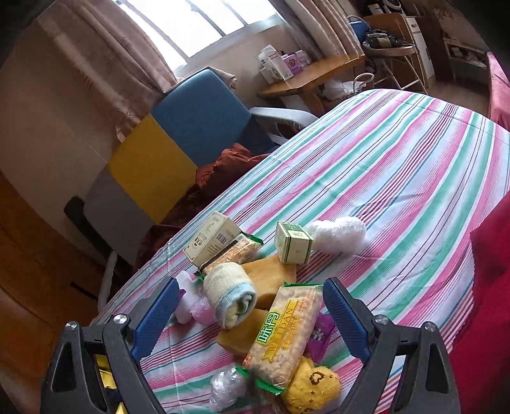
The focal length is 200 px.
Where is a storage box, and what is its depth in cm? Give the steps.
Pixel: (218, 230)
Opposite edges: (189, 259), (230, 219)
Span in pixels = sqrt((230 - 189)^2 + (259 - 219)^2) = 57 px
Real span: about 9.6 cm
Distance = focal length * real span / span in pixels = 200 * 9.6 / 57 = 33.7 cm
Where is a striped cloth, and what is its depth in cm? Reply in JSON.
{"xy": [381, 140], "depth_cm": 28.1}
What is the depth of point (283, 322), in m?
0.156
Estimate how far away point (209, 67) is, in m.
0.792
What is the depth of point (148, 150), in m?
0.849
